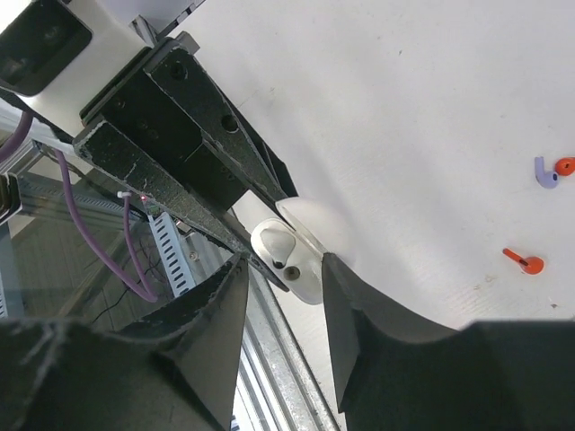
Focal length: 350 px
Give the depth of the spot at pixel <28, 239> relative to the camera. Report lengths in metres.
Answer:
About 0.872 m.
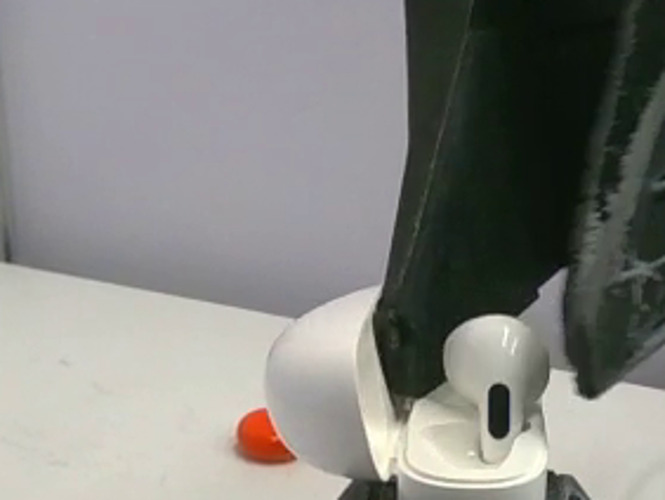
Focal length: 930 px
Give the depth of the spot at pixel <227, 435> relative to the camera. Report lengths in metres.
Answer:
About 0.645 m.
